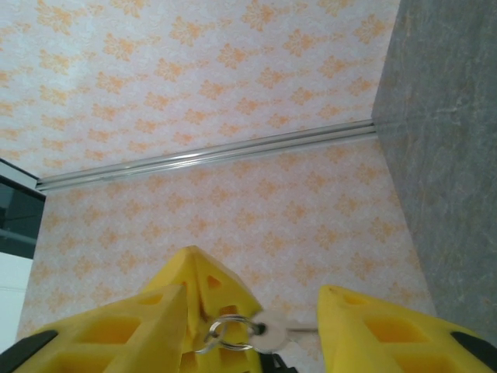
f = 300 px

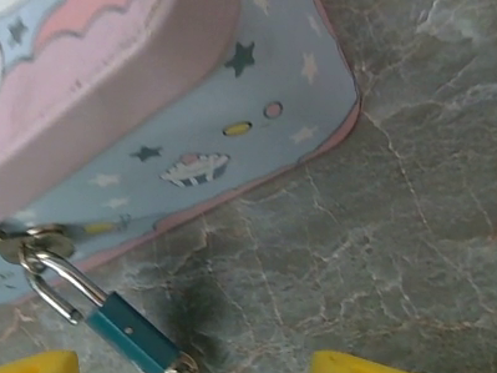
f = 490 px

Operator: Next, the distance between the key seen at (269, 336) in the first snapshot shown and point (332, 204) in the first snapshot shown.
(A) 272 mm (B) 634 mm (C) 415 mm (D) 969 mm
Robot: B
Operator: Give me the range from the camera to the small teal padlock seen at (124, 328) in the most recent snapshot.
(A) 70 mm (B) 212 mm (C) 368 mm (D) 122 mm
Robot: D
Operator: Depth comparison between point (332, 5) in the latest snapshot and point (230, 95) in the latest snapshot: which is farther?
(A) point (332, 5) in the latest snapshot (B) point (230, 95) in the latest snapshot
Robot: A
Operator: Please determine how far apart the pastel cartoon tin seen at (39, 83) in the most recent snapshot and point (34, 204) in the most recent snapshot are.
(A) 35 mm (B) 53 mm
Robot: A
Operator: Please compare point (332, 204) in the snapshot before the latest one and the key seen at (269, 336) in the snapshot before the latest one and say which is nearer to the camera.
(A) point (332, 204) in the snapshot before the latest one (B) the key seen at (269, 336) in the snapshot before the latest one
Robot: B
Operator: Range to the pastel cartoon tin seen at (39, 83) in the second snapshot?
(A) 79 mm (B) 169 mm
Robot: A
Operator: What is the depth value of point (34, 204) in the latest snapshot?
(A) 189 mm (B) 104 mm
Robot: B
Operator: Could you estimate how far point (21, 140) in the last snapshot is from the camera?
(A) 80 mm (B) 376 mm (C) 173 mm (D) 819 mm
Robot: A
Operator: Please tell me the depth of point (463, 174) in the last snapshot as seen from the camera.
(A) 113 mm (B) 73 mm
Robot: A
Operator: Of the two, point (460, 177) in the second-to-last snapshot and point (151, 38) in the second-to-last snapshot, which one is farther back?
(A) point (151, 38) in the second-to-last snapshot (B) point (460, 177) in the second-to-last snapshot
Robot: A
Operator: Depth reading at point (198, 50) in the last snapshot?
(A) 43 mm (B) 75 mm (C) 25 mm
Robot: B
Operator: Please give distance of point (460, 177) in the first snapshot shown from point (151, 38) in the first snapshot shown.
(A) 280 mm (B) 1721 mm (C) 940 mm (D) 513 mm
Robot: D
